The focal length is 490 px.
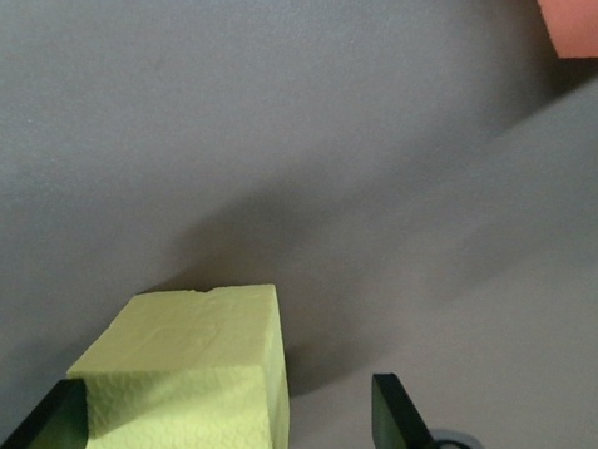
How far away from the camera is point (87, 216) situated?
183 millimetres

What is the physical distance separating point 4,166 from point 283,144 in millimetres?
106

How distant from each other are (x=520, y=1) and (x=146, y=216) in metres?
0.159

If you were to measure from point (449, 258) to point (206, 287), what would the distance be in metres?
0.100

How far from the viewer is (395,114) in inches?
7.23

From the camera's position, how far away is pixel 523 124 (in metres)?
0.190

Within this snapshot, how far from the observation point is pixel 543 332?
0.715ft

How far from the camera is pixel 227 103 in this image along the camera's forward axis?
176 mm

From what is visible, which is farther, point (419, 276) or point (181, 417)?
point (419, 276)

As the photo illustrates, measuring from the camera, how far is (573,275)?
211 millimetres

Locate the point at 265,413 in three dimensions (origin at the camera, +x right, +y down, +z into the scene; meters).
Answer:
(-0.010, 0.052, 0.136)

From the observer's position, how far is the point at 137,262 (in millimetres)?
191

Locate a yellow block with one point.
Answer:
(191, 393)

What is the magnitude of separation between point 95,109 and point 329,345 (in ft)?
0.438

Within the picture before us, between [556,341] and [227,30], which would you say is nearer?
[227,30]

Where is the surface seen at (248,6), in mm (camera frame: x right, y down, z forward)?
(-18, -77, 167)

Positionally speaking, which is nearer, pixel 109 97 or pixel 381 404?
pixel 381 404

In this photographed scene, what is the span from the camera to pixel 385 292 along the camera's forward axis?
0.205 metres
